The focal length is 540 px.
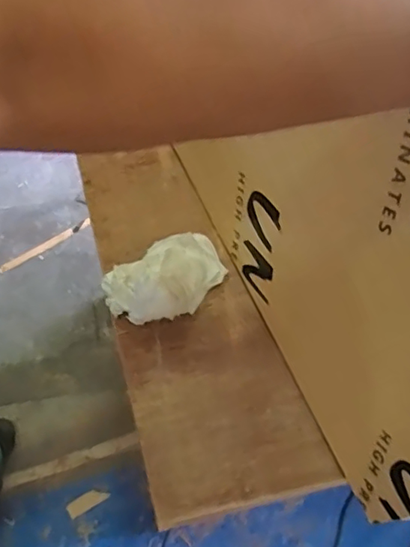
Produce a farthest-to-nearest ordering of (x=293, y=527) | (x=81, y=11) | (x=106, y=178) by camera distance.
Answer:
(x=293, y=527) > (x=106, y=178) > (x=81, y=11)

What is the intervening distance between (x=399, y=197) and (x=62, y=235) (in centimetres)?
125.5

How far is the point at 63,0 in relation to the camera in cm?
20.4

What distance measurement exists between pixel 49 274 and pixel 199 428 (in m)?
1.025

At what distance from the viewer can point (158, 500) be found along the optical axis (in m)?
0.538

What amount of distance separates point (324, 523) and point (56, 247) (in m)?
0.994

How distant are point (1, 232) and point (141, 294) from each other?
111.1cm

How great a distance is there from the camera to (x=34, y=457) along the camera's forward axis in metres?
1.259

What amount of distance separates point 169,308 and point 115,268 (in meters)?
0.090

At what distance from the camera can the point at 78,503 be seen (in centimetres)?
122.3

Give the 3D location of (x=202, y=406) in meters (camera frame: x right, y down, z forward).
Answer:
(-0.003, 0.144, 0.580)

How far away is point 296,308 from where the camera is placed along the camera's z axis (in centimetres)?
58.8

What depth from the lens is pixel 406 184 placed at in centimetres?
41.8

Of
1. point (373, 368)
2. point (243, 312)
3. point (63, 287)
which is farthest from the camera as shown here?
point (63, 287)

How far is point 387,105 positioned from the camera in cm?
27.2

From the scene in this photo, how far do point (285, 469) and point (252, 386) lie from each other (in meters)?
0.092

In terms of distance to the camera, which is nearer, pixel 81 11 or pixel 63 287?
pixel 81 11

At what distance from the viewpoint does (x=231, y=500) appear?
548 mm

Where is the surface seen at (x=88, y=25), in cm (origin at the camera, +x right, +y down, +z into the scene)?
(-4.4, -9.3, 20.7)

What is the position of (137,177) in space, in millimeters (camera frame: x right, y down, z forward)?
(-91, -128, 730)

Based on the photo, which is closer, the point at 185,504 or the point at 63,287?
the point at 185,504

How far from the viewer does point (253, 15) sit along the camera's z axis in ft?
0.726

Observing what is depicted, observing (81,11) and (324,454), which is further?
(324,454)
